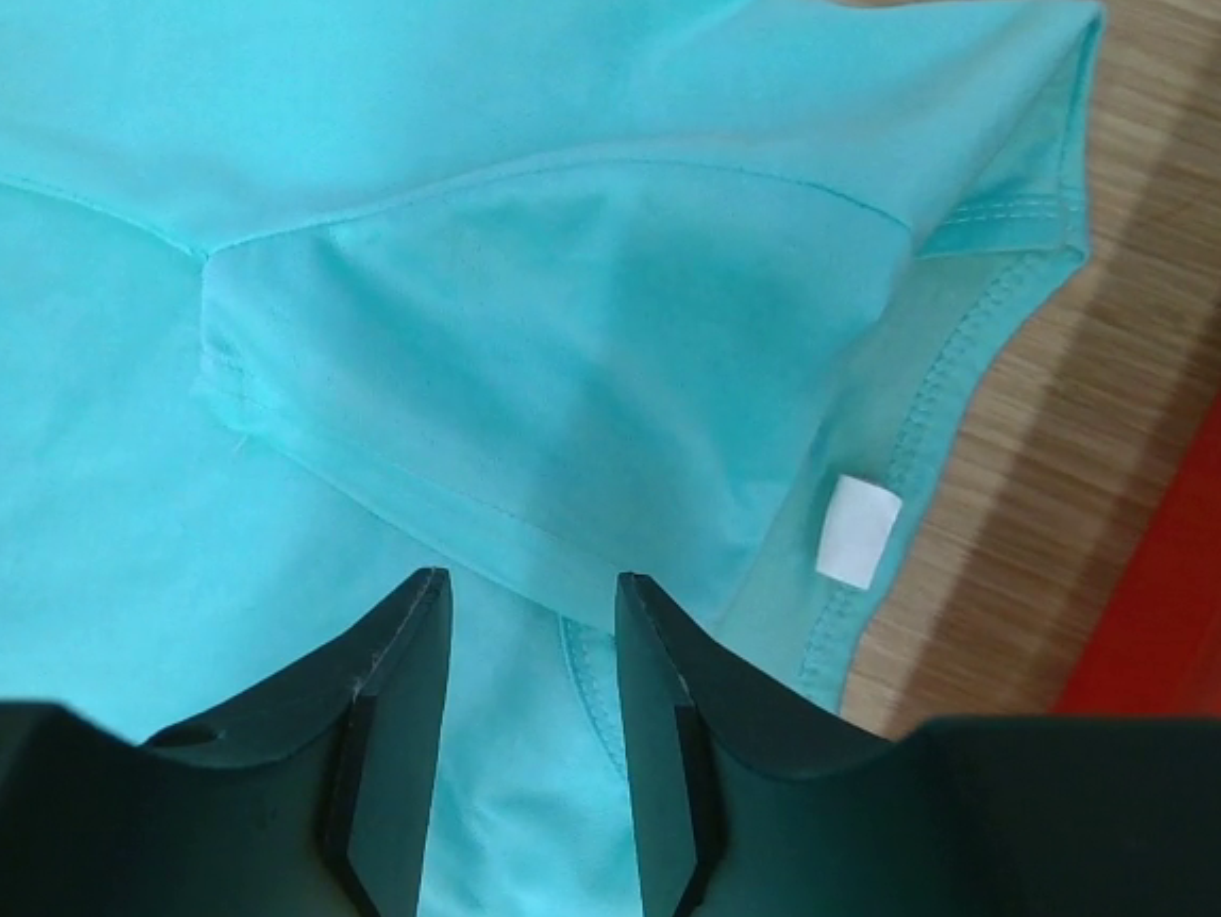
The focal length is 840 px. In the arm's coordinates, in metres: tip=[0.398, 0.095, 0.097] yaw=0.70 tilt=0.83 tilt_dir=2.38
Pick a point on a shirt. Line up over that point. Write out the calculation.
Shirt: pixel (498, 301)
Spot straight below the gripper: (565, 545)
Offset right in the image ≈ -0.018 m
Offset up in the image ≈ 0.065 m
Image right, in the arm's axes = (cos(yaw), sin(yaw)) = (cos(0.70), sin(0.70)) = (0.765, 0.644)
Image up, in the arm's axes = (-sin(yaw), cos(yaw)) = (-0.644, 0.765)
Move = offset right × image right + offset up × image up = -0.018 × (0.765, 0.644) + 0.065 × (-0.644, 0.765) = (-0.056, 0.038) m
Goal = tip + move = (0.398, 0.095) + (-0.056, 0.038) = (0.342, 0.133) m
Distance to move = √((-0.056)² + 0.038²) = 0.068 m
Lined up before the move (within 0.02 m)? 0.068 ≥ 0.02, so no
